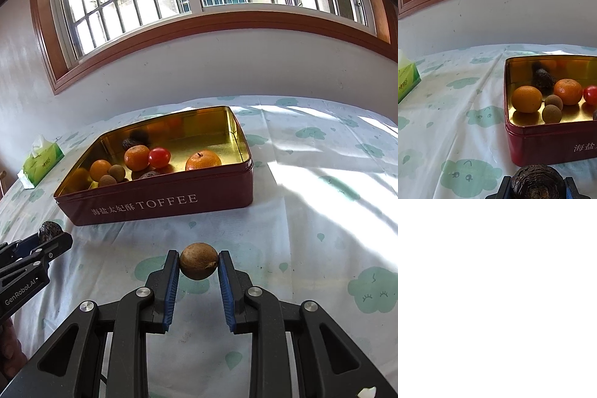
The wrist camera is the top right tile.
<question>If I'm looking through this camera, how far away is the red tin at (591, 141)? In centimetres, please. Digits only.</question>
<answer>13.0</answer>
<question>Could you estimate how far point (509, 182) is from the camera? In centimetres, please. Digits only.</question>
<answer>10.2</answer>
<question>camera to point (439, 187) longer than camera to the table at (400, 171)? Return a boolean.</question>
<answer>false</answer>
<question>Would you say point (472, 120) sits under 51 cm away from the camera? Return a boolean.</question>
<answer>true</answer>
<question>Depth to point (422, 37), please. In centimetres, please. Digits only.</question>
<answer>73.5</answer>
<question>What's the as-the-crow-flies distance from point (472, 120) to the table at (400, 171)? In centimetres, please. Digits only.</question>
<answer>11.8</answer>
